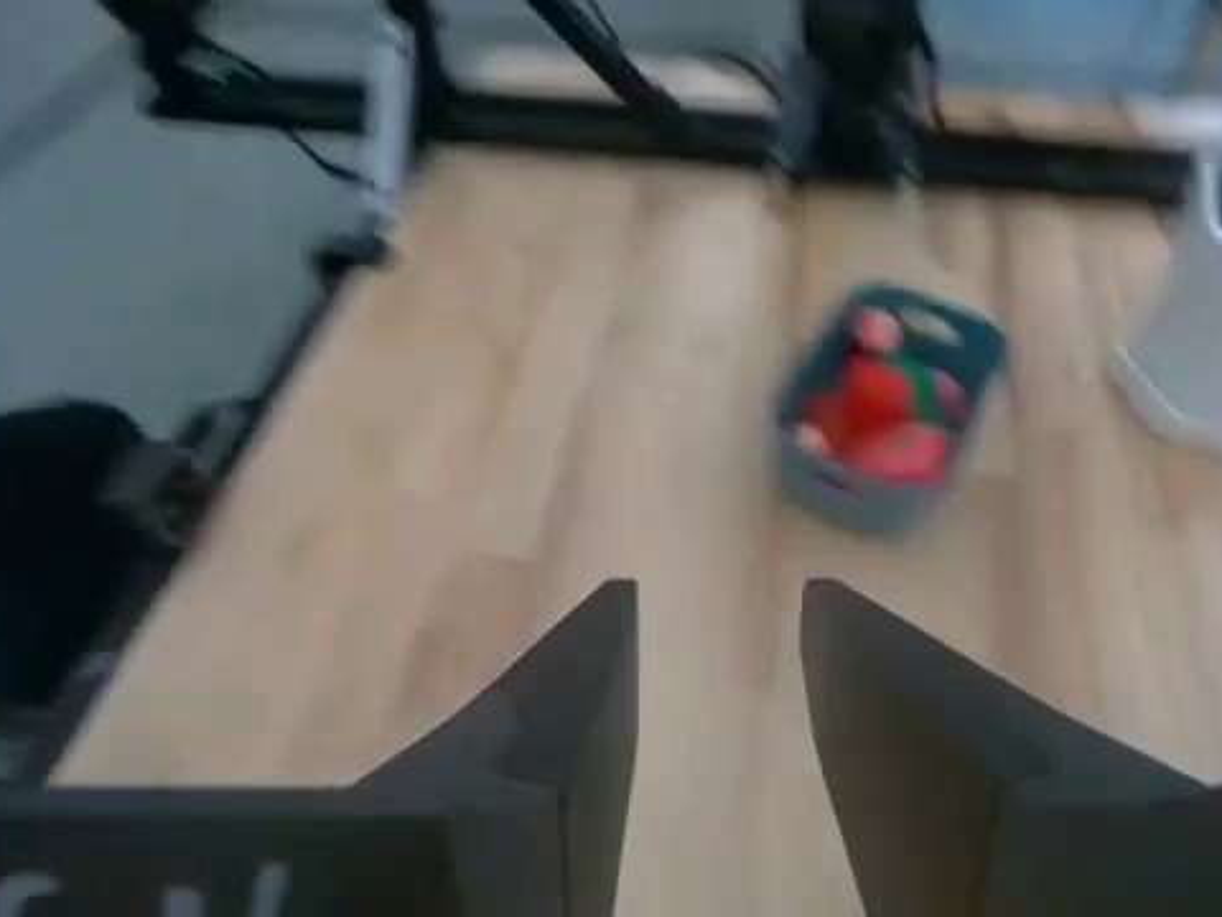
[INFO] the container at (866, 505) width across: 11.1 centimeters.
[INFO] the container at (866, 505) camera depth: 44.0 centimeters.
